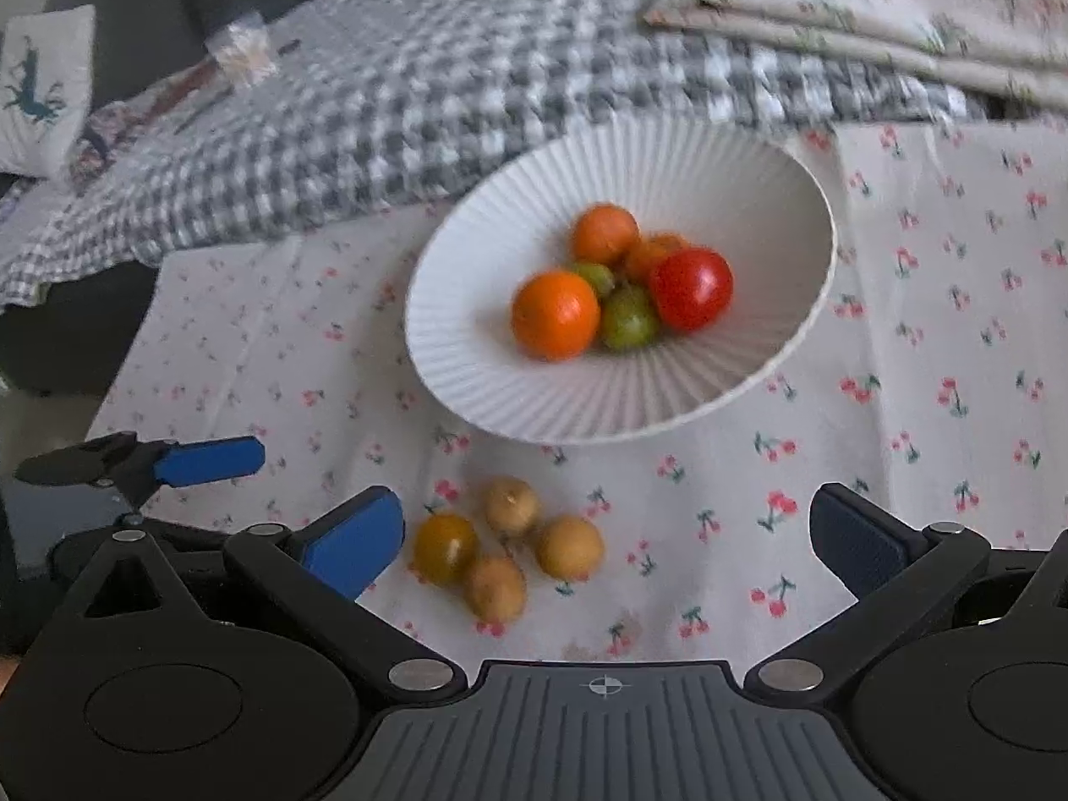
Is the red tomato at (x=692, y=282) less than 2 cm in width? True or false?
False
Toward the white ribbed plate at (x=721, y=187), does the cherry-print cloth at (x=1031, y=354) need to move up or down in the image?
Up
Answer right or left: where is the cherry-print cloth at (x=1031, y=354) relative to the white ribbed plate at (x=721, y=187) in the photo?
Right
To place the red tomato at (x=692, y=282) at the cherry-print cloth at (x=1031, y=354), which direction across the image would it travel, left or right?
Right
